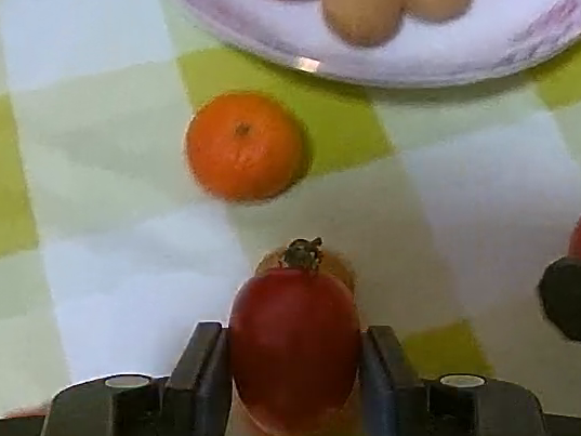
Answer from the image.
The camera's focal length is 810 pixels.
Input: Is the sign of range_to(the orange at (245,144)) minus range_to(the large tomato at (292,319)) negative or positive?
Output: Positive
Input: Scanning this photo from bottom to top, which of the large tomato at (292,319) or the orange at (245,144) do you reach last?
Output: The orange
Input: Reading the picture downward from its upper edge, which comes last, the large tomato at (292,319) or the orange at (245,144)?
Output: The large tomato
